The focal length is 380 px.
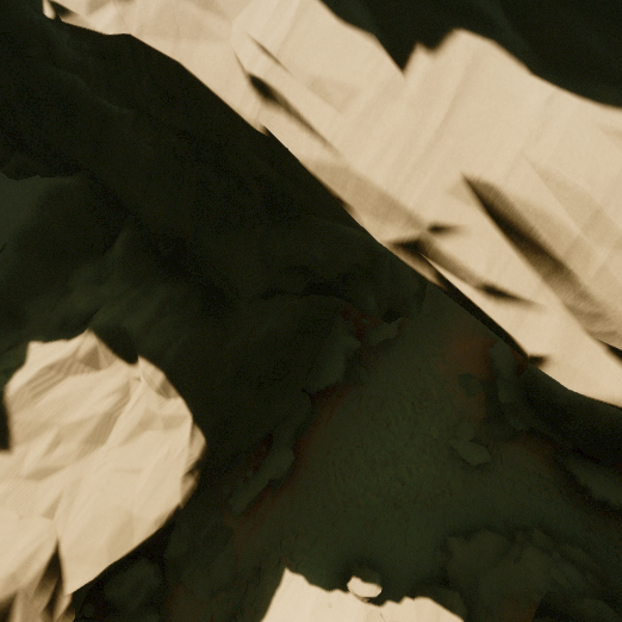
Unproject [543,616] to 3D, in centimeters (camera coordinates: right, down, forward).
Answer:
(615, 813, 1065)

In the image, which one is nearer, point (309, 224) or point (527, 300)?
point (527, 300)

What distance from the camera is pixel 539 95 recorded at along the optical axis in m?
6.03

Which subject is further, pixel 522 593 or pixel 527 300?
pixel 522 593

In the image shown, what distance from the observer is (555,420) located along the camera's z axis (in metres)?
19.3

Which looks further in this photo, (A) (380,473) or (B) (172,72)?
(A) (380,473)

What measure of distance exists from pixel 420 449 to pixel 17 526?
15902 mm

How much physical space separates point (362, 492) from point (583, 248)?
47.1 feet

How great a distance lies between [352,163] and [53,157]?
41.7ft

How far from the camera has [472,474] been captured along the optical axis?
18.5 meters

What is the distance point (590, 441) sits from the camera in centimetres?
1909

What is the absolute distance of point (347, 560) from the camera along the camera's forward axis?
14870 mm

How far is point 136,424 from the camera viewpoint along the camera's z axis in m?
11.2

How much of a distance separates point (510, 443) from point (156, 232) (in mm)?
19140

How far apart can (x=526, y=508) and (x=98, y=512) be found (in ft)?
57.8

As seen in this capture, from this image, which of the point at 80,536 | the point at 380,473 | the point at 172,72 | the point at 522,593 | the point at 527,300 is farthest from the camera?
the point at 380,473

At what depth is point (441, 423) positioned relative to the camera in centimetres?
1978

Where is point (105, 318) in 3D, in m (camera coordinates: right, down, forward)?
(-6.30, 0.24, 11.23)

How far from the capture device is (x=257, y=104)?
23.4 ft

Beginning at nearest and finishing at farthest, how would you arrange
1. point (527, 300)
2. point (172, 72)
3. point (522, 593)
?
point (527, 300)
point (172, 72)
point (522, 593)

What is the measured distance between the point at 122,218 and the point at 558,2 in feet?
40.2

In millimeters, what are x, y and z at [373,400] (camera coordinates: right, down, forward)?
(3137, 4626, 19920)

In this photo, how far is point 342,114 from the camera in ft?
21.4
